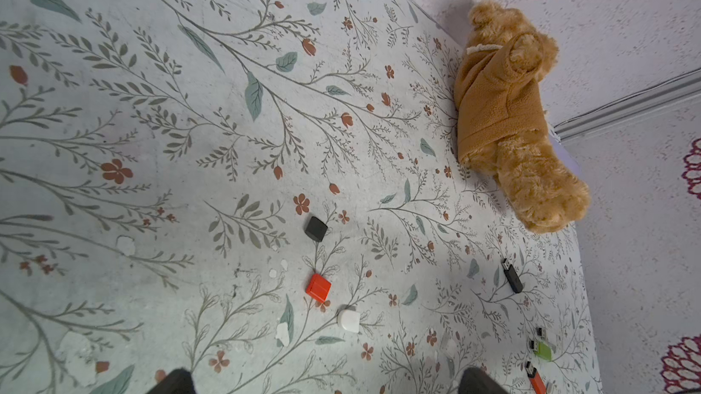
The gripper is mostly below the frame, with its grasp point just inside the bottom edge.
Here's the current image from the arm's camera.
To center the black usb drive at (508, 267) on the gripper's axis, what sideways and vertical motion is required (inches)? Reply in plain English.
The in-plane displacement from the gripper axis to the black usb drive at (508, 267) amounts to 10.6 inches to the right and 6.7 inches down.
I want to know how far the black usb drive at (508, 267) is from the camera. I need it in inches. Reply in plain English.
It's roughly 17.3 inches from the lens.
